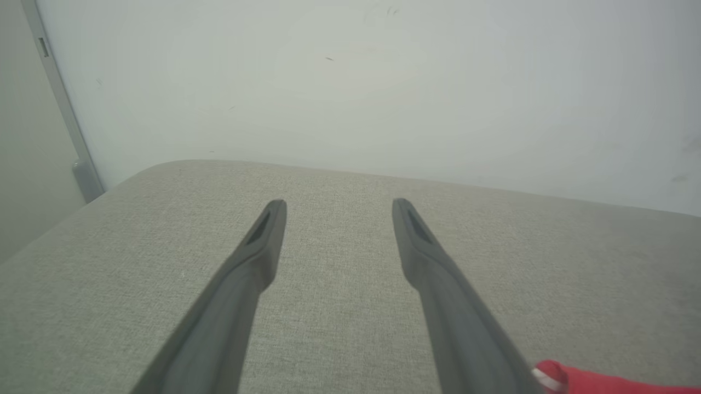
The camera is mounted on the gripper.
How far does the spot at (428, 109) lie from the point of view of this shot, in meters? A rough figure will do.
0.56 m
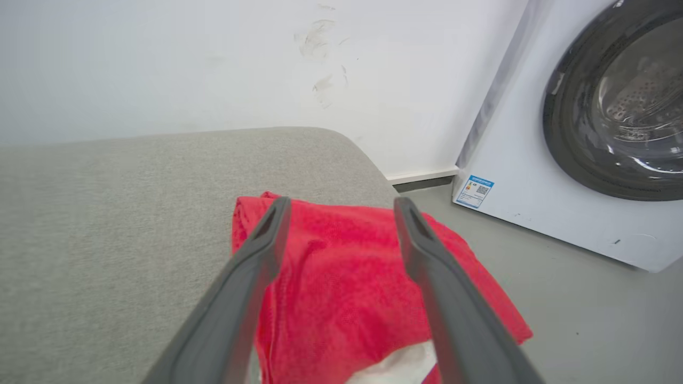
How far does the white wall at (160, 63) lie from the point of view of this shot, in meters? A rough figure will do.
0.44 m
